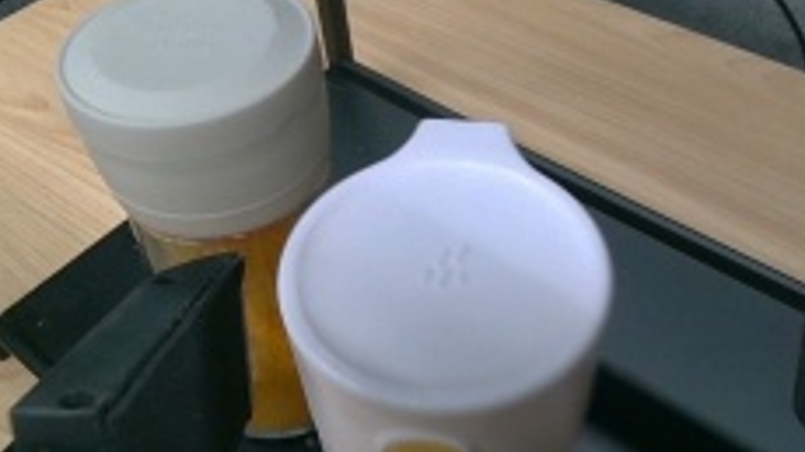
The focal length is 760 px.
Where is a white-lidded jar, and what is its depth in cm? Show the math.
Pixel: (442, 285)
Edge pixels: (312, 412), (604, 326)
Size in the image = √((604 - 312)² + (412 - 326)²) = 304 px
True size ≈ 5.4 cm
Distance from the camera = focal length × true size / size in the image = 760 × 5.4 / 304 = 13.5 cm
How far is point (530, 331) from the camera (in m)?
0.127
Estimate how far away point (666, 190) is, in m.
0.343
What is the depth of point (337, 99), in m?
0.366
